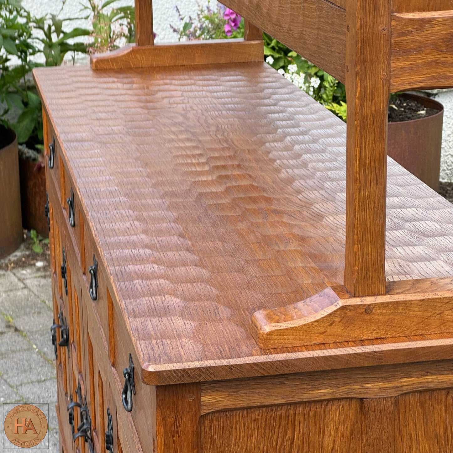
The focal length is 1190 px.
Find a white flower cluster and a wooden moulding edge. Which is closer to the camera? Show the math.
White flower cluster: at (300, 79), depth ≈ 367.6 cm
Wooden moulding edge: at (181, 54), depth ≈ 282.5 cm
Depths: 282.5 < 367.6
Closer to the camera: wooden moulding edge
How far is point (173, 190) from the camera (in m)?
2.160
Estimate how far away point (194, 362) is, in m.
1.783
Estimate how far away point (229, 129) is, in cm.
242.2
